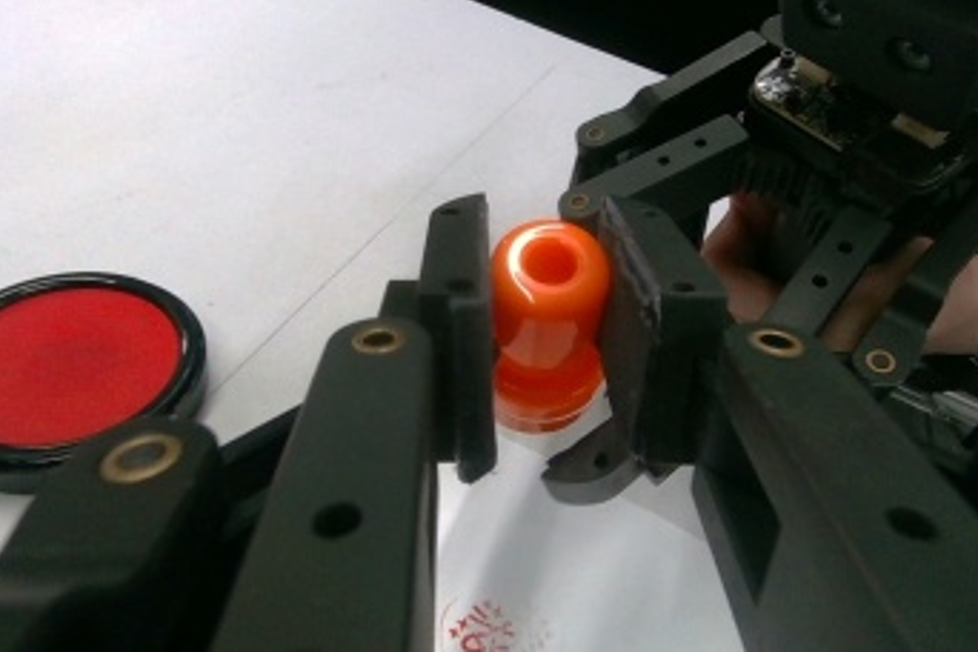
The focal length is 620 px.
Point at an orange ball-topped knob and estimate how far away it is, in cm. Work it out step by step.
Pixel: (547, 258)
Endpoints: (550, 221), (550, 430)
Span in the image = 430 - 221 = 209 px
Physical span ~ 3.7 cm
Distance from the camera = focal length * physical span / span in the image = 620 * 3.7 / 209 = 11.0 cm
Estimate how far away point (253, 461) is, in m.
0.074
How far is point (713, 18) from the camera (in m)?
0.523
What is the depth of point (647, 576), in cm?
17.8
